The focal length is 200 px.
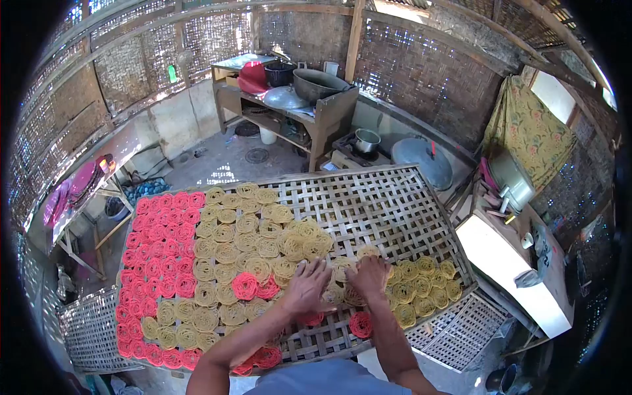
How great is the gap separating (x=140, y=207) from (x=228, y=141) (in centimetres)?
174.3

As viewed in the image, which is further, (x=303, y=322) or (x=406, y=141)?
(x=406, y=141)

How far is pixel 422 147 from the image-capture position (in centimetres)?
108.0

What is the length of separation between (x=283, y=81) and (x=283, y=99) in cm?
30.6

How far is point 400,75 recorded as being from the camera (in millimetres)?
1223

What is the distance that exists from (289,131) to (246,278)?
131.9 cm

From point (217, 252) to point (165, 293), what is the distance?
0.203 metres

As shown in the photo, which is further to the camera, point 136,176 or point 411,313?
point 136,176

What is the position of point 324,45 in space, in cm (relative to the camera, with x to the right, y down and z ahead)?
(6.6, -129.8, 140.0)

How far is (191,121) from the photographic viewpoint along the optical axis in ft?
5.629

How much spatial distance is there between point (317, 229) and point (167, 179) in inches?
75.26

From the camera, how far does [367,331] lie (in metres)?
0.396

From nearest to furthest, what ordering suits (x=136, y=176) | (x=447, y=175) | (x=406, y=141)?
(x=447, y=175) → (x=406, y=141) → (x=136, y=176)

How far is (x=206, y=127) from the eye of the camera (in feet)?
6.433

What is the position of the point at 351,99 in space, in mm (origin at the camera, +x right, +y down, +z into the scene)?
(255, -711, 1371)

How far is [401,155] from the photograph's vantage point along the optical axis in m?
1.056

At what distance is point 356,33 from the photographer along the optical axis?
45.77 inches

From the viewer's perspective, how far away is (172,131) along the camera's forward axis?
1.619 metres

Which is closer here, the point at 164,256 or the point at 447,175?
the point at 164,256

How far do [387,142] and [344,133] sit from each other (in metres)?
0.362

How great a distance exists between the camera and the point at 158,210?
0.535 metres

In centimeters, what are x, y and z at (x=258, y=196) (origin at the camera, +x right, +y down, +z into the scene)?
(-18.6, 0.7, 62.2)

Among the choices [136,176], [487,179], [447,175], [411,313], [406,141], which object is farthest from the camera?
[136,176]
